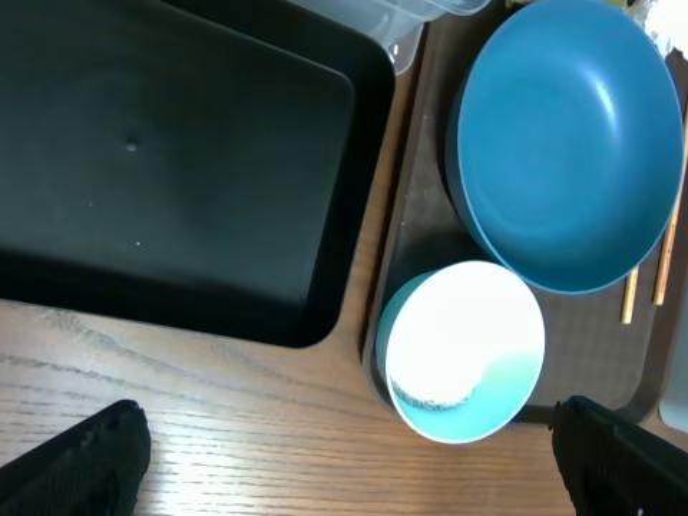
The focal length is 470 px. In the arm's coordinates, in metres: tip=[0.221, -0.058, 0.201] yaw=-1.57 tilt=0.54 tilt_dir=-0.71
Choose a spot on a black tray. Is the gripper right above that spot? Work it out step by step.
Black tray: pixel (135, 138)
Spot straight below the gripper: (224, 292)
Gap right in the image ≈ -0.049 m
Gap up in the image ≈ 0.091 m
Image right, in the arm's axes = (cos(yaw), sin(yaw)) = (cos(-1.57), sin(-1.57)) = (0.001, -1.000)
Image up, in the arm's axes = (-sin(yaw), cos(yaw)) = (1.000, 0.001)
Move = gap right × image right + gap up × image up = -0.049 × (0.001, -1.000) + 0.091 × (1.000, 0.001) = (0.091, 0.049) m
Target = tip + move = (0.221, -0.058) + (0.091, 0.049) = (0.312, -0.009) m
Length of the move = √(0.091² + 0.049²) = 0.103 m
Lined up (within 0.02 m)? 0.103 ≥ 0.02, so no
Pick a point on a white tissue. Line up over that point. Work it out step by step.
White tissue: pixel (674, 22)
Spot straight below the gripper: (224, 292)
Gap right in the image ≈ 0.338 m
Gap up in the image ≈ 0.206 m
Image right, in the arm's axes = (cos(yaw), sin(yaw)) = (cos(-1.57), sin(-1.57)) = (0.001, -1.000)
Image up, in the arm's axes = (-sin(yaw), cos(yaw)) = (1.000, 0.001)
Move = gap right × image right + gap up × image up = 0.338 × (0.001, -1.000) + 0.206 × (1.000, 0.001) = (0.206, -0.338) m
Target = tip + move = (0.221, -0.058) + (0.206, -0.338) = (0.427, -0.396) m
Length of the move = √(0.206² + (-0.338)²) = 0.396 m
Lined up to begin with (within 0.02 m)? 0.396 ≥ 0.02, so no
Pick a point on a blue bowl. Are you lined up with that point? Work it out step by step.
Blue bowl: pixel (565, 151)
Spot straight below the gripper: (224, 292)
Gap right in the image ≈ 0.261 m
Gap up in the image ≈ 0.105 m
Image right, in the arm's axes = (cos(yaw), sin(yaw)) = (cos(-1.57), sin(-1.57)) = (0.001, -1.000)
Image up, in the arm's axes = (-sin(yaw), cos(yaw)) = (1.000, 0.001)
Move = gap right × image right + gap up × image up = 0.261 × (0.001, -1.000) + 0.105 × (1.000, 0.001) = (0.105, -0.261) m
Target = tip + move = (0.221, -0.058) + (0.105, -0.261) = (0.326, -0.319) m
Length of the move = √(0.105² + (-0.261)²) = 0.281 m
Lined up (within 0.02 m)? 0.281 ≥ 0.02, so no
